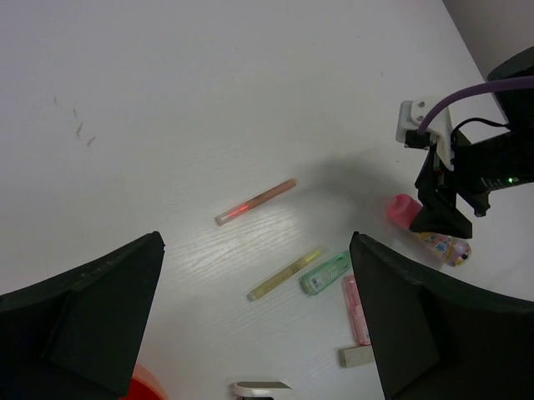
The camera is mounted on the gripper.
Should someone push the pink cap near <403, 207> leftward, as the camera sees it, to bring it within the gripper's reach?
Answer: yes
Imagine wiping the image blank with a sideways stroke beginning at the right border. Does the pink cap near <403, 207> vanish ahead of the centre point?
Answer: yes
